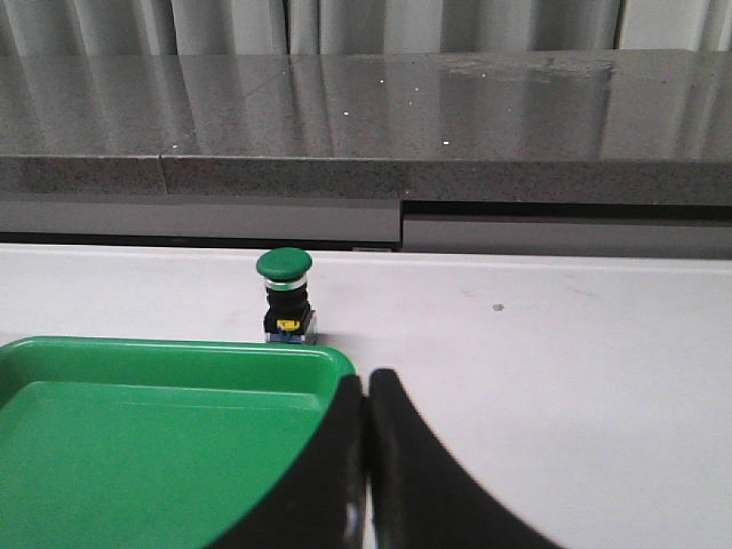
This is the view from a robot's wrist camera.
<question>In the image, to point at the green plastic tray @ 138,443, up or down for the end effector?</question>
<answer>down</answer>
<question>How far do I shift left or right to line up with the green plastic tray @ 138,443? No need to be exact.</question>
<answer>left 139 millimetres</answer>
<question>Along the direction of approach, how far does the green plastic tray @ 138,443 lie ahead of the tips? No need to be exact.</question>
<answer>~184 millimetres</answer>
